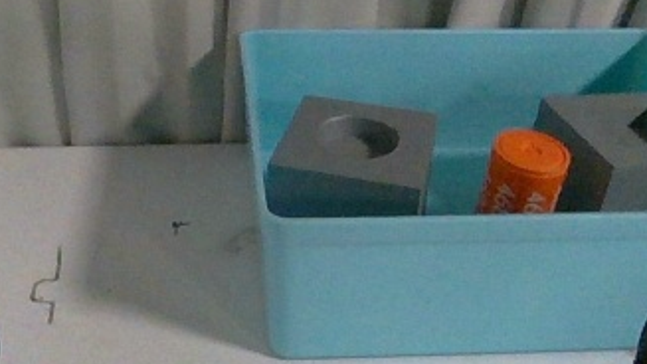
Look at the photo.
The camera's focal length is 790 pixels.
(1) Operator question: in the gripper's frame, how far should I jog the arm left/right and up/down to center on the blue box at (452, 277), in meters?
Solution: Right: 0.106 m / down: 0.189 m.
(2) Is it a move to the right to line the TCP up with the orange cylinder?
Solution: Yep.
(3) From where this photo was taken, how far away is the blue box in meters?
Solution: 0.404 m.
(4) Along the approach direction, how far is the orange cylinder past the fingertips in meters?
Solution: 0.310 m.
